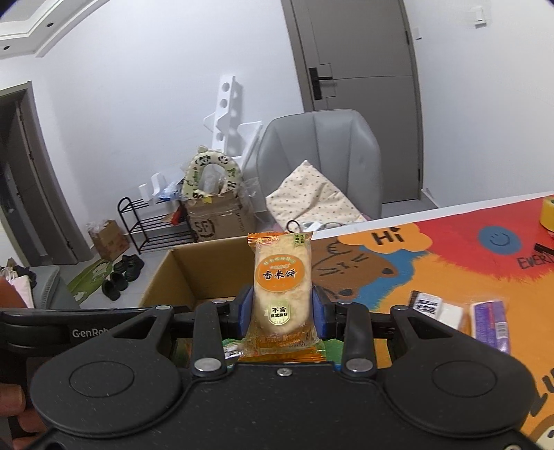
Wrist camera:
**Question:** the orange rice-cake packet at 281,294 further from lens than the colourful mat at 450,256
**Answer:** No

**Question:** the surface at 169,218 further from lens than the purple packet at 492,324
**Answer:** Yes

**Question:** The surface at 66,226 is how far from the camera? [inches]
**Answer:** 78.2

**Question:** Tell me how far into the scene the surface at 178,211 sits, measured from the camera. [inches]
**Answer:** 76.3

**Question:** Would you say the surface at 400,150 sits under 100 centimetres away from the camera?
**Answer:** No

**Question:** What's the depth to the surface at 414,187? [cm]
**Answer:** 192.8

